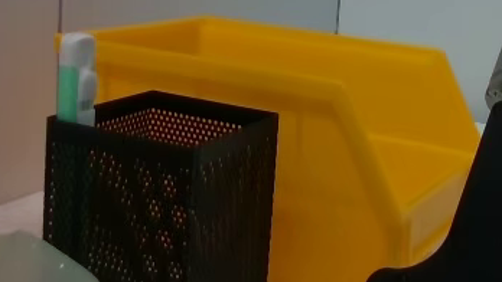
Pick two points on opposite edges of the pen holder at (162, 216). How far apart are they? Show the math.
Actual size ~ 9.8 cm
Edges: (43, 230), (270, 239)
Size in the image = sqrt((270 - 43)**2 + (239 - 230)**2) = 227 px
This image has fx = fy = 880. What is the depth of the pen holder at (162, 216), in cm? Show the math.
Distance from the camera = focal length * actual size / size in the image = 880 * 9.8 / 227 = 38.0 cm
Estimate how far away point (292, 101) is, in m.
0.439
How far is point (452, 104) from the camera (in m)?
0.546
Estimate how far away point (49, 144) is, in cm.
36.3
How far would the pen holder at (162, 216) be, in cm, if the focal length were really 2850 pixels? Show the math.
Distance from the camera = focal length * actual size / size in the image = 2850 * 9.8 / 227 = 123.0 cm
